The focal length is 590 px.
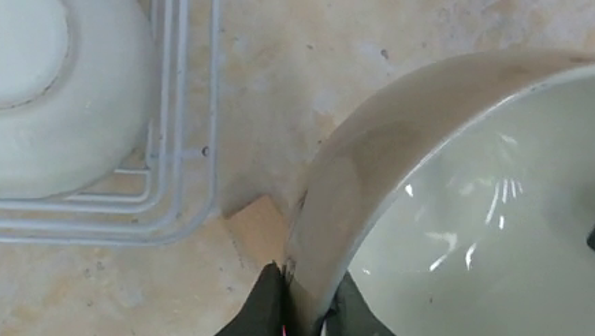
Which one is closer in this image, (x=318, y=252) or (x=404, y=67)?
(x=318, y=252)

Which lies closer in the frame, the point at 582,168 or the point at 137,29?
the point at 582,168

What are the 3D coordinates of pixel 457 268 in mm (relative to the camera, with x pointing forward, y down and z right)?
(184, 32, 51)

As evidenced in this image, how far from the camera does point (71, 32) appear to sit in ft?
0.706

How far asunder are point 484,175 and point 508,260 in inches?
1.14

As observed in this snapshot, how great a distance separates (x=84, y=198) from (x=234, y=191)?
0.076 metres

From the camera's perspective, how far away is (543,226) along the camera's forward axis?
17.6cm

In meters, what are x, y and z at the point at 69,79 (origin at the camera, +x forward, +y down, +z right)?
(0.215, -0.031, -0.082)

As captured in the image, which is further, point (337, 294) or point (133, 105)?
point (133, 105)

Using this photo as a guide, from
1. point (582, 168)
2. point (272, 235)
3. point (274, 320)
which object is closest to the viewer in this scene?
point (274, 320)

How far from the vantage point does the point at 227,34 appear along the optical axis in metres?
0.319

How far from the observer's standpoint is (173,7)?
1.027 feet

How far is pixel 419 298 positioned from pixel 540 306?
0.037m

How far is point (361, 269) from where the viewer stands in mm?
174

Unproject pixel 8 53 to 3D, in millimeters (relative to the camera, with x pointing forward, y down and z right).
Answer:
(206, -39, -99)

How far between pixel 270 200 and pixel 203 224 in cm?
3.8

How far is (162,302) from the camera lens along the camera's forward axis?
303 millimetres

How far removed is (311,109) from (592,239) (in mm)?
188

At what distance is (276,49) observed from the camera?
326mm

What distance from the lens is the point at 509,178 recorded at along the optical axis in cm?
17.5

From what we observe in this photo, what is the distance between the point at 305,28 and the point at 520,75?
9.00 inches

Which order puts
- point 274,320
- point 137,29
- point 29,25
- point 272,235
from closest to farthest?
point 274,320 → point 29,25 → point 137,29 → point 272,235

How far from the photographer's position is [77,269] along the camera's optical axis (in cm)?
29.4
